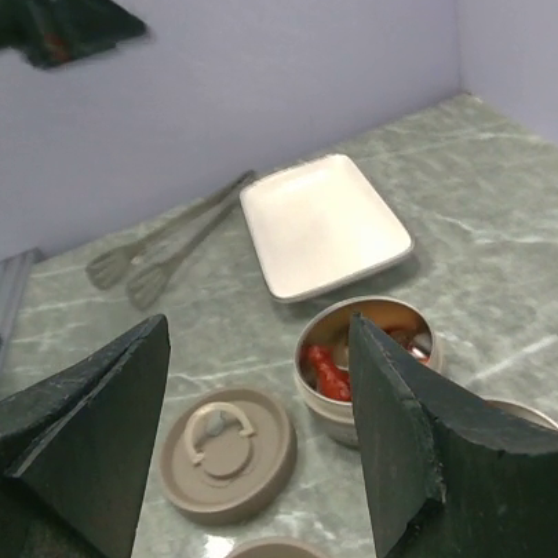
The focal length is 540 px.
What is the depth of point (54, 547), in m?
0.075
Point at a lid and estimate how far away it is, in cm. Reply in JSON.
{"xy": [229, 449], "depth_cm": 42.8}
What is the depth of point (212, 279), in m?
0.643
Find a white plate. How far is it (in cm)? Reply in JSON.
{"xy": [324, 232], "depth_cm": 61.7}
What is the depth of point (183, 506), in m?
0.400
